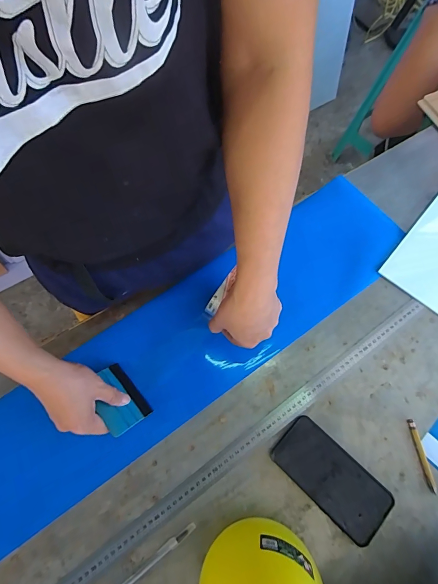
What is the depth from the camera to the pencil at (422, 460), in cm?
48.5
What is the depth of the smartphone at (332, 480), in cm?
47.1
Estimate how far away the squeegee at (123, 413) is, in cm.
49.8
